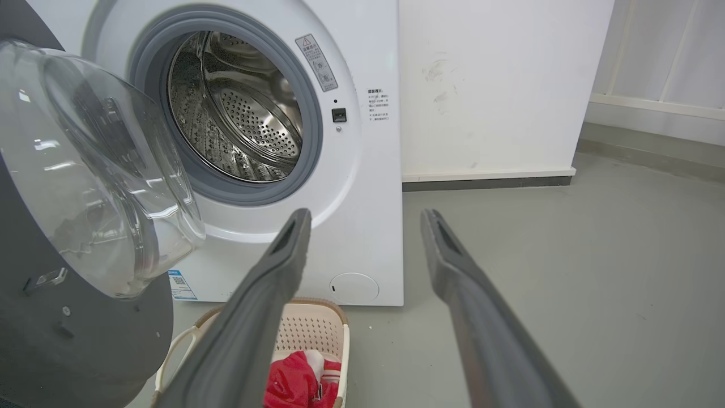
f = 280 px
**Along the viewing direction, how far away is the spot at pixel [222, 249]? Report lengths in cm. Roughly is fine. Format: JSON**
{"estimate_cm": 62}

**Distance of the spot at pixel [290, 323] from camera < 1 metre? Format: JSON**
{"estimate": true}

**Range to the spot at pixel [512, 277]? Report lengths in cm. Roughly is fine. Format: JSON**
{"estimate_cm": 75}

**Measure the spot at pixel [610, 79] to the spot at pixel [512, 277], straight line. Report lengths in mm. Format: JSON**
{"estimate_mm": 1182}

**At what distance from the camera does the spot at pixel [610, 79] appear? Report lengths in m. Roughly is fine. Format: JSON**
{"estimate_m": 1.24}

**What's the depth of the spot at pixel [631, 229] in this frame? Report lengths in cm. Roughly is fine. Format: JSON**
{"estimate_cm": 85}

